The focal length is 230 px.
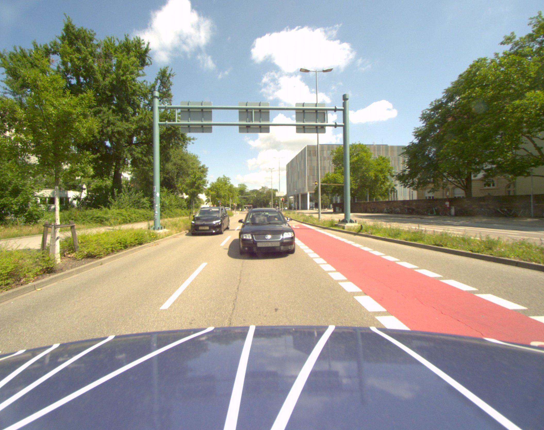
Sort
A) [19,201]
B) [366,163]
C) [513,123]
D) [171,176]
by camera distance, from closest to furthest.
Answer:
1. [19,201]
2. [513,123]
3. [171,176]
4. [366,163]

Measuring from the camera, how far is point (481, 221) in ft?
74.6

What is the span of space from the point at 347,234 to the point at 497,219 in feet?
69.2

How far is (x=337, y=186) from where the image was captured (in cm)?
4990

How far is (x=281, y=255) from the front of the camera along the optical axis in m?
6.73

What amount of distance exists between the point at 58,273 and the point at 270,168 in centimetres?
7340

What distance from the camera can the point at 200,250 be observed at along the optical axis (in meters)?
9.12

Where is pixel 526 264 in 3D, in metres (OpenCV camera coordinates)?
(5.44, 1.05, 5.58)

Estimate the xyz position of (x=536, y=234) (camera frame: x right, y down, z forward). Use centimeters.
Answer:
(1450, 107, 1436)

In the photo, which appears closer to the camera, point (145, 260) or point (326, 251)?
point (145, 260)

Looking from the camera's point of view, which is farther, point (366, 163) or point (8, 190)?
point (366, 163)

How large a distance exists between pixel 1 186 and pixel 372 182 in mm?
64243

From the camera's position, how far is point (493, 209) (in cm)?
2699

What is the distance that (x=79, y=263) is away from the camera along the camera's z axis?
6239 millimetres

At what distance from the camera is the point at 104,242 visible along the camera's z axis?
7211mm

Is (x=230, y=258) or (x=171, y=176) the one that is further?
(x=171, y=176)

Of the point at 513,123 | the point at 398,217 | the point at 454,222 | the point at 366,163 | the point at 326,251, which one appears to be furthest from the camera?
the point at 366,163

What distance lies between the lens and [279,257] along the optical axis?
7.60 m

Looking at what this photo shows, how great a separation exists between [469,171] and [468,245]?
21507 millimetres

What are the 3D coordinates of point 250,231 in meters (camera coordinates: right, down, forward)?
(-0.72, 0.50, 7.29)

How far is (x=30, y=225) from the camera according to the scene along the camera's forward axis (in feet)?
42.9

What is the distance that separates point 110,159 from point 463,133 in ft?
114

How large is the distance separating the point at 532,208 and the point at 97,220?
3823cm
